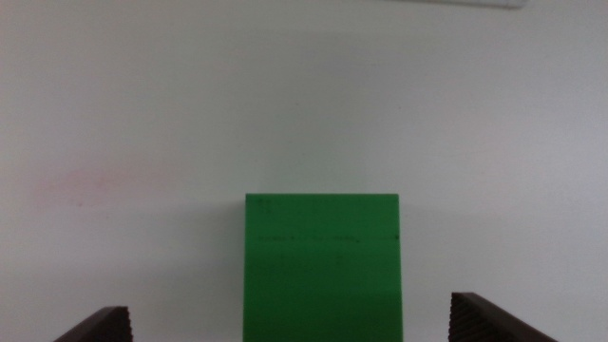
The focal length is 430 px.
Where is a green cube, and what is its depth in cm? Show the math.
Pixel: (324, 260)
Opposite edges: (245, 267), (400, 267)
Span in pixels = 400 - 245 = 155 px
Real span: about 5.1 cm
Depth = focal length * real span / span in pixels = 430 * 5.1 / 155 = 14.1 cm
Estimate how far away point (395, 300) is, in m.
0.141
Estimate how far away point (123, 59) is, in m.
0.174
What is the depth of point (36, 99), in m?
0.173
